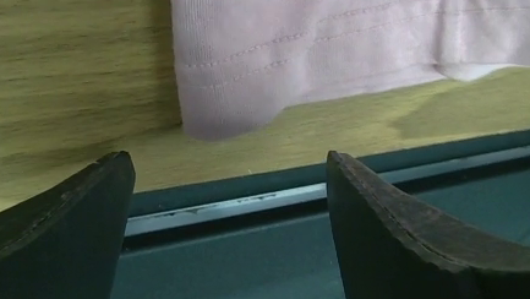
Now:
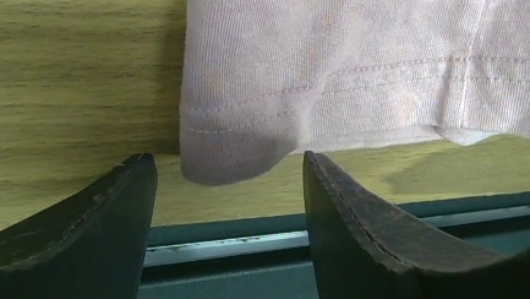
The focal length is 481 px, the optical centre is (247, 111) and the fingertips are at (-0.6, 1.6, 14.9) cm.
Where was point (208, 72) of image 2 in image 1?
[197, 28]
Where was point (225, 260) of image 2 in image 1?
[242, 217]
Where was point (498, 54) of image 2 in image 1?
out of view
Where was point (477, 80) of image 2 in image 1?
[472, 12]
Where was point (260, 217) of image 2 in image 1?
[271, 171]
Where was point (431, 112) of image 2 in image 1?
[428, 50]
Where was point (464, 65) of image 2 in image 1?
out of view
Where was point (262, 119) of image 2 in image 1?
[257, 71]
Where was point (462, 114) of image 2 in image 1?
[459, 49]
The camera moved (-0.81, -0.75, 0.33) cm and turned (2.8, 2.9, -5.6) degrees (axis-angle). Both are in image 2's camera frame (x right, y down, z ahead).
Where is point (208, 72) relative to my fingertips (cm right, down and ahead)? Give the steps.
Match in image 1: (197, 28)
Lens distortion: small
Corrected for the turn = (197, 28) rotated by (-2.8, -2.9, 5.6) degrees = (180, 46)
Disparity in x = 180 - 208 = -28 px
Pixels from centre = 180 - 247 = -67 px
Depth = (focal length × move right - pixels from centre × move ahead) / disparity = (481 × (-0.81) - (-67) × 0.33) / (-28) = (-389.61 - (-22.11)) / (-28) = -367.5 / (-28) = 13.1 cm
Right of the camera = (x - centre x) × depth / focal length = (208 - 247) × 13.1 / 481 = -1.1 cm
Down from the camera = (y - centre y) × depth / focal length = (72 - 111) × 13.1 / 481 = -1.1 cm
Offset = (right, down, depth) - fingertips = (-1.1, -1.1, 13.1) - (-0.6, 1.6, 14.9) = (-0.5, -2.7, -1.8) cm
Between the fingers? no
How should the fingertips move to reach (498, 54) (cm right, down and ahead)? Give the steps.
Match in image 1: out of view, so can't triangulate
Estimated depth ≈ 15.1 cm
Right of the camera = (x - centre x) × depth / focal length = (498 - 247) × 15.1 / 481 = 7.9 cm
Down from the camera = (y - centre y) × depth / focal length = (54 - 111) × 15.1 / 481 = -1.8 cm
Offset = (right, down, depth) - fingertips = (7.9, -1.8, 15.1) - (-0.6, 1.6, 14.9) = (8.5, -3.4, 0.2) cm
Between the fingers? no
